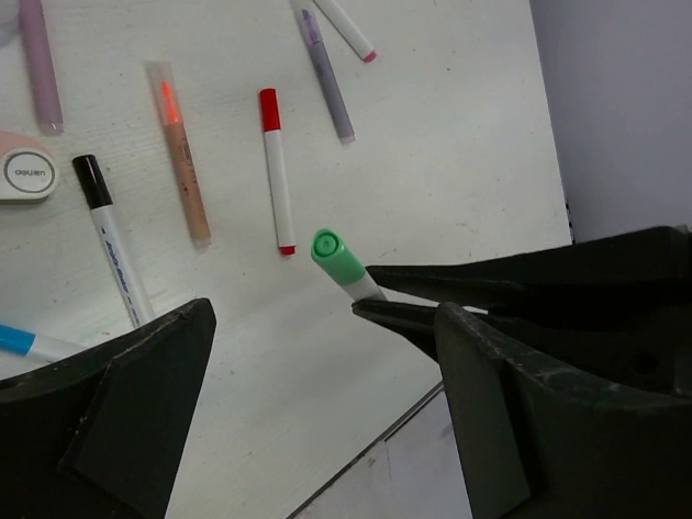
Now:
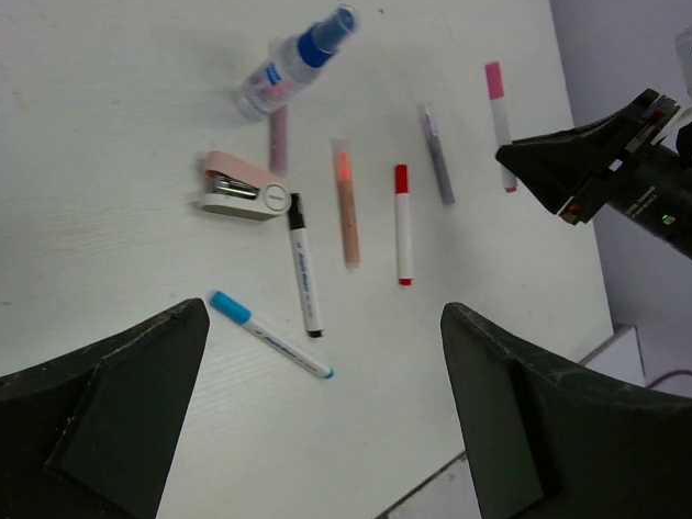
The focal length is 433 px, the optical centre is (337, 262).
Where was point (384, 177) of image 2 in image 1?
[245, 108]
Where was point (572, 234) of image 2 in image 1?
[525, 146]
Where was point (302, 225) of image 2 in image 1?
[106, 201]
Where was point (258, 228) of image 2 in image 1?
[32, 215]
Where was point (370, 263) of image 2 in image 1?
[233, 234]
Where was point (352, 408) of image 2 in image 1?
[224, 420]
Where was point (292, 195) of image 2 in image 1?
[77, 160]
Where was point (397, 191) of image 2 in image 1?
[264, 128]
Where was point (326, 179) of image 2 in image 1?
[144, 125]
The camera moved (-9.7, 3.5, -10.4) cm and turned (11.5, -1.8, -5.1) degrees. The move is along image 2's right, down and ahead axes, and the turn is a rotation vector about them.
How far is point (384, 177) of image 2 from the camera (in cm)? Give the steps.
In image 1: (245, 108)
Lens distortion: small
With the camera's turn undone = (245, 108) rotated by (-11.5, 1.8, 5.1) degrees = (273, 195)
Disparity in x = 273 − 384 = -111 px
Pixels from centre = 273 − 337 = -64 px
Depth = (focal length × move right − pixels from centre × move ahead) ÷ disparity = (433 × (-9.7) − (-64) × (-10.4)) ÷ (-111) = (-4200.1 − 665.6) ÷ (-111) = -4865.7 ÷ (-111) = 43.8 cm
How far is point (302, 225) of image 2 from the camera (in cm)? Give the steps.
In image 1: (106, 201)
Lens distortion: small
With the camera's turn undone = (106, 201) rotated by (-11.5, 1.8, 5.1) degrees = (128, 269)
Disparity in x = 128 − 302 = -174 px
Pixels from centre = 128 − 337 = -209 px
Depth = (focal length × move right − pixels from centre × move ahead) ÷ disparity = (433 × (-9.7) − (-209) × (-10.4)) ÷ (-174) = (-4200.1 − 2173.6) ÷ (-174) = -6373.7 ÷ (-174) = 36.6 cm
